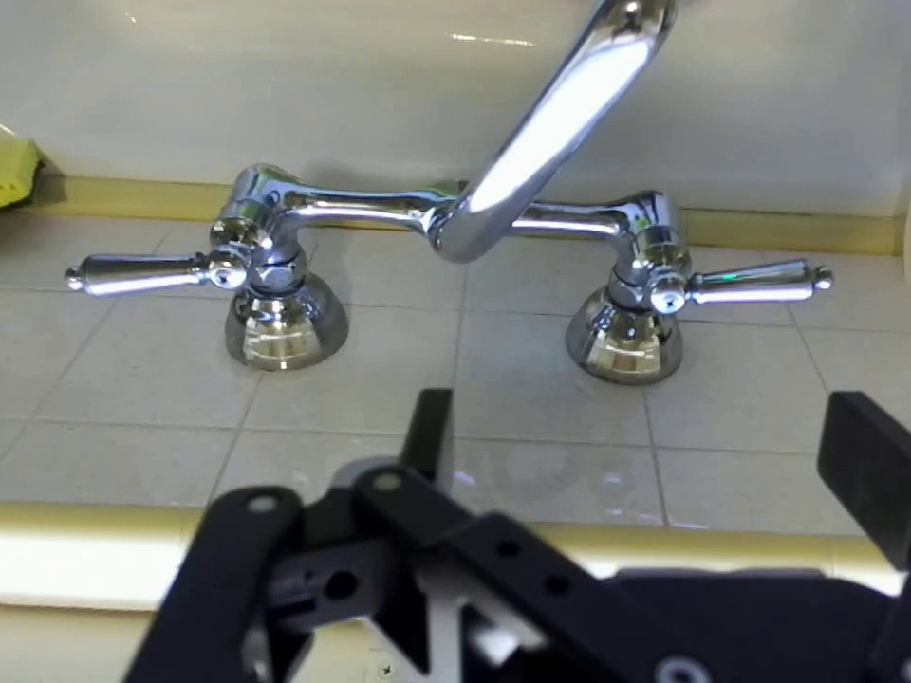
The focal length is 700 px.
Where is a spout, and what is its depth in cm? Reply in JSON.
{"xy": [627, 29], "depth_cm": 24.4}
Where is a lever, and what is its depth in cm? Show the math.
Pixel: (113, 273)
Edges: (65, 276), (246, 268)
Apparent span = sqrt((246 - 65)^2 + (276 - 268)^2) = 181 px
True span: about 8.0 cm
Depth = focal length * true span / apparent span = 700 * 8.0 / 181 = 30.9 cm
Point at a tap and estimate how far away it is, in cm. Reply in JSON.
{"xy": [286, 323], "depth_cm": 39.6}
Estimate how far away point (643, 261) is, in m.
0.336
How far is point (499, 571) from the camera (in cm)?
8.6
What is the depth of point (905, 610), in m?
0.077
